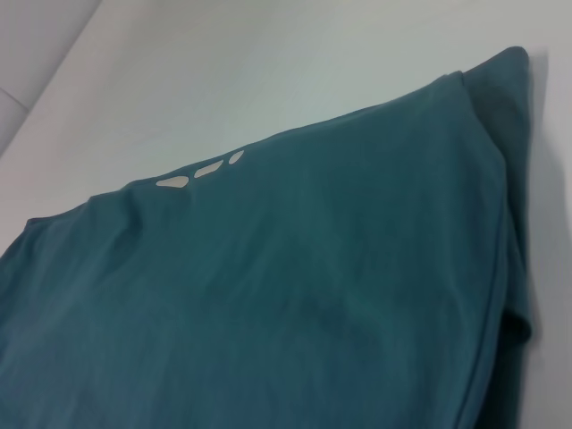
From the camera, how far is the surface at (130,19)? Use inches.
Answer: Its depth is about 37.6 in.
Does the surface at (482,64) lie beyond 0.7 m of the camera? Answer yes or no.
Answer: No.
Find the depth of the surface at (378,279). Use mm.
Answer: It's 266 mm away.
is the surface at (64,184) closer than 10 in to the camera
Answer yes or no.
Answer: No.
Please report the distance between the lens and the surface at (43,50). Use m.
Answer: Depth: 1.058 m.
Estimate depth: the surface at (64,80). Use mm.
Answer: Around 993 mm.
